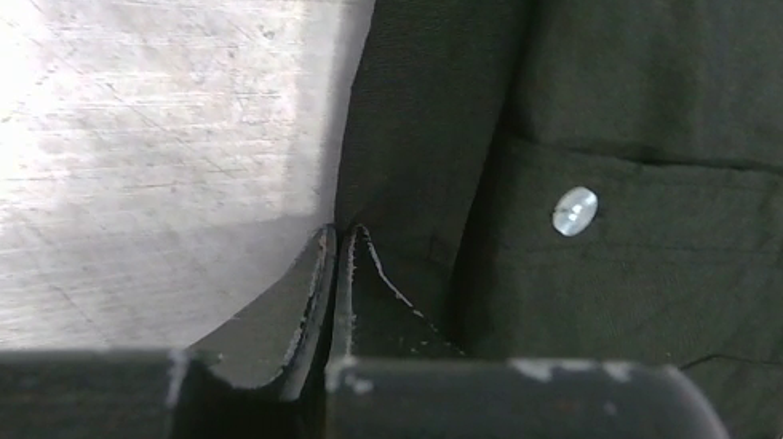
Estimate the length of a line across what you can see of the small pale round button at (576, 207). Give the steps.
Actual size ~ 1.1 cm
Opposite edges: (561, 232), (588, 191)
Size in pixels = sqrt((588 - 561)**2 + (232 - 191)**2) = 49 px
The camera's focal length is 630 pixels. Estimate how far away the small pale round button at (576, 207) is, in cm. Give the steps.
Depth = focal length * actual size / size in pixels = 630 * 1.1 / 49 = 14.1 cm
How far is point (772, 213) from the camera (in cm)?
17.0
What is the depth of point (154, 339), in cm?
14.1
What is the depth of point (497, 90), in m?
0.135
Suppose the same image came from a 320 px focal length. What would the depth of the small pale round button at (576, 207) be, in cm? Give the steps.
Depth = focal length * actual size / size in pixels = 320 * 1.1 / 49 = 7.2 cm
